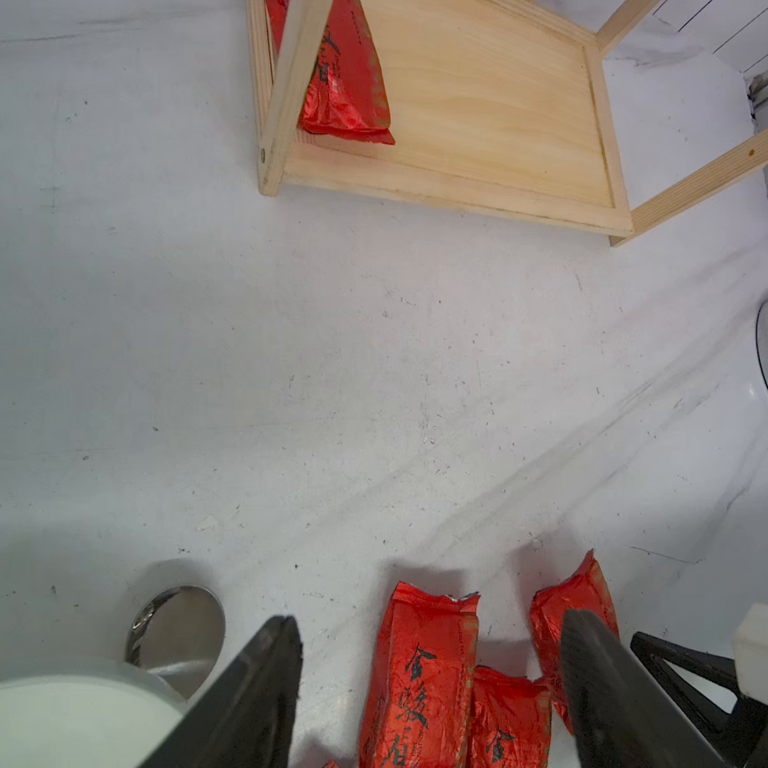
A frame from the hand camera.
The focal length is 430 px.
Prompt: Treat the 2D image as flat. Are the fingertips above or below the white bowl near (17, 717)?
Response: In the 2D image, the fingertips are above the white bowl near (17, 717).

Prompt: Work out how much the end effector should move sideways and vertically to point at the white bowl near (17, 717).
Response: Needs 120 mm to the left and 53 mm down to point at the white bowl near (17, 717).

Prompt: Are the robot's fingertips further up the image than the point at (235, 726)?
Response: Yes.

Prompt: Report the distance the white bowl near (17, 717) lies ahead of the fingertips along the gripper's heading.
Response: About 11 mm, forward only.

